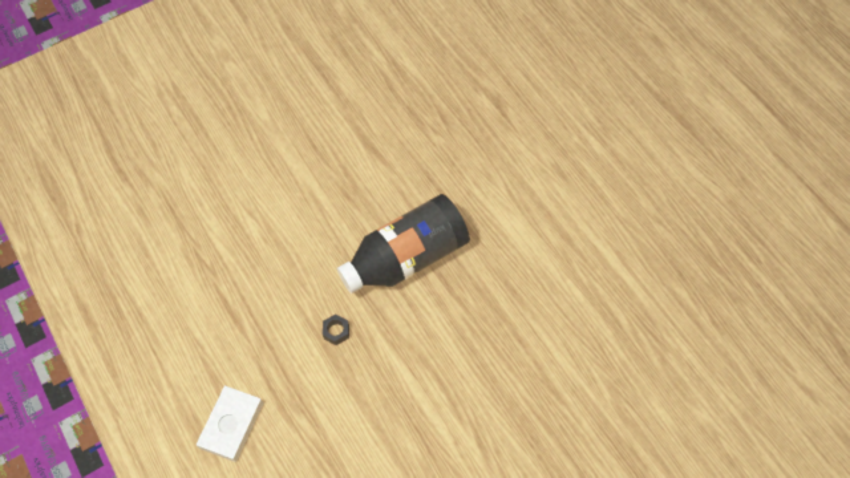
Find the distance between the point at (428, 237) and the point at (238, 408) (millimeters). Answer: 249
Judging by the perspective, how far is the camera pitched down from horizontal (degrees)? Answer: 62
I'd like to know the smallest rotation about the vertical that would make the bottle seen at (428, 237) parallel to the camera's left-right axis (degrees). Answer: 32
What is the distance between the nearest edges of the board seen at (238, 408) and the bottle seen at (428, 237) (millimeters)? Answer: 136
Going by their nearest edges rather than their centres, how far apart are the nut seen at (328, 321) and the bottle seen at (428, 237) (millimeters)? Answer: 25
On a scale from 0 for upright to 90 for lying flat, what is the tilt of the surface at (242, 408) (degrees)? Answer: 90
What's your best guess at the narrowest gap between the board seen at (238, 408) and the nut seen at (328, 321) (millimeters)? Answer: 87
